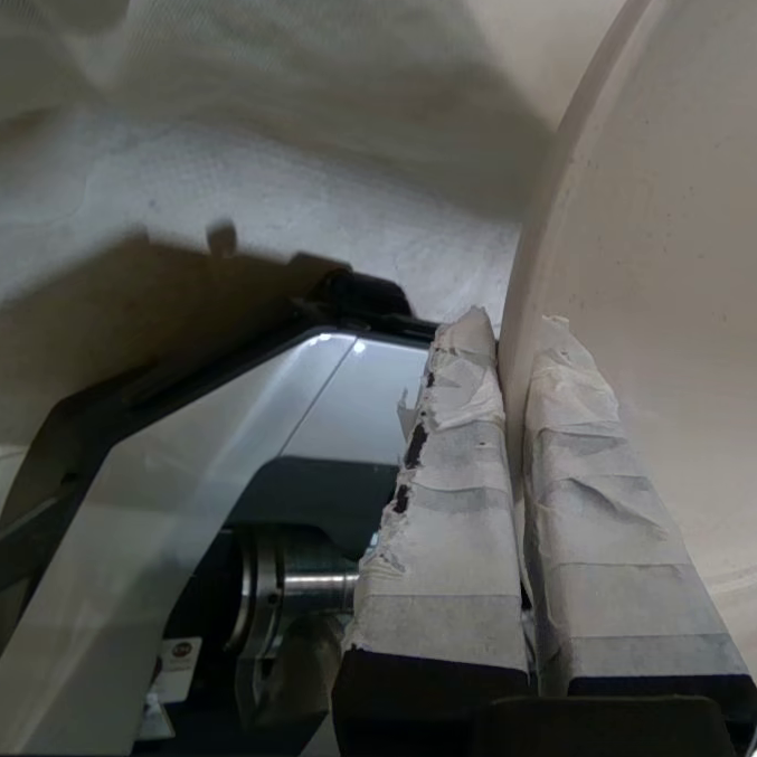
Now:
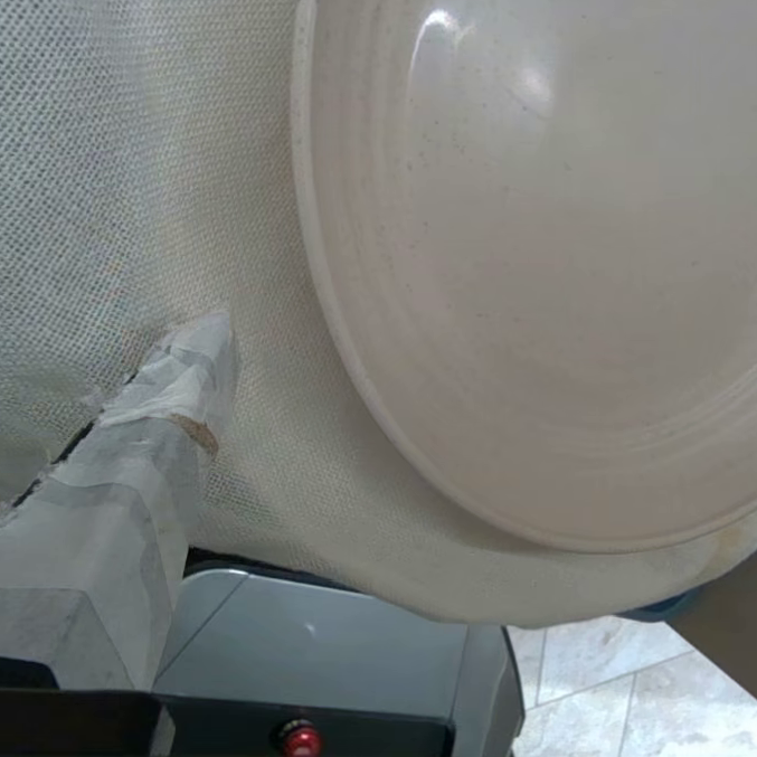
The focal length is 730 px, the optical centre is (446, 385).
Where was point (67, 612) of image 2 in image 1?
on the gripper
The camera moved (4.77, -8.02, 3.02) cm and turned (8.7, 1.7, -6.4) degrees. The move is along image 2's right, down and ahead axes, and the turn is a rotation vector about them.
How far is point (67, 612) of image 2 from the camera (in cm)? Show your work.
In image 1: it moves with the camera, so can't triangulate
Depth by eye ~ 7.3 cm
